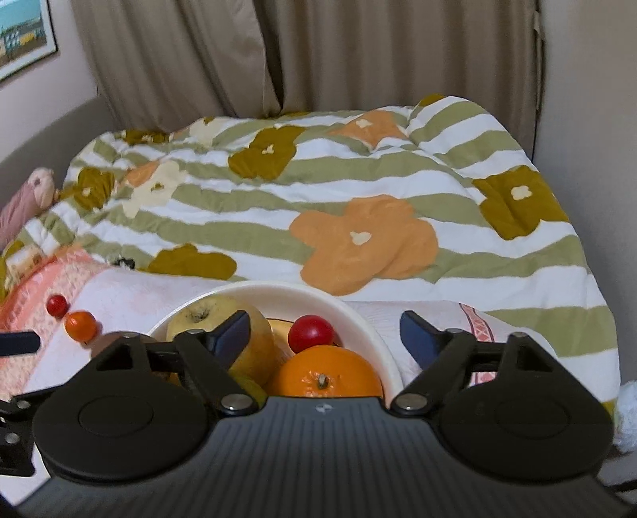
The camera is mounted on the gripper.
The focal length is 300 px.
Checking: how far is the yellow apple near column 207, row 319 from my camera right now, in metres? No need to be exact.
0.16 m
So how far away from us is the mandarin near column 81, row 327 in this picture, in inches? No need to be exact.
9 in
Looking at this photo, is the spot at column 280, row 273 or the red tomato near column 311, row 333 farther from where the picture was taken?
the spot at column 280, row 273
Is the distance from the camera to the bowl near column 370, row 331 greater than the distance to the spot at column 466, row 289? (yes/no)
no
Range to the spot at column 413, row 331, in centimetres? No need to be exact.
12 cm
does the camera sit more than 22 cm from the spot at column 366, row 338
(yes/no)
no
